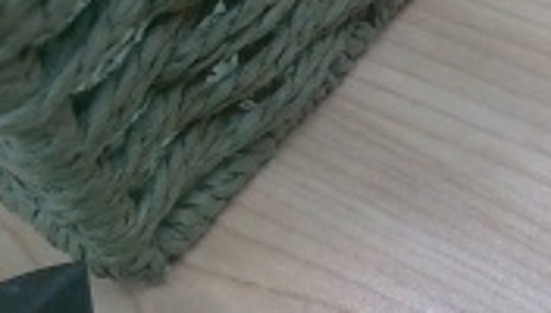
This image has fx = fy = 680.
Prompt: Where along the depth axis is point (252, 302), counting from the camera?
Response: ~4.1in

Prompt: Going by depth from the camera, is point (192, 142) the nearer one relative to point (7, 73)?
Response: No

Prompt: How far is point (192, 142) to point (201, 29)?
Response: ~0.7in

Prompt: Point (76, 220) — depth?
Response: ~3.4in

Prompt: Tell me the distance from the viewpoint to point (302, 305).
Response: ~4.0in

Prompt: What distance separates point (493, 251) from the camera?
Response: ~4.1in

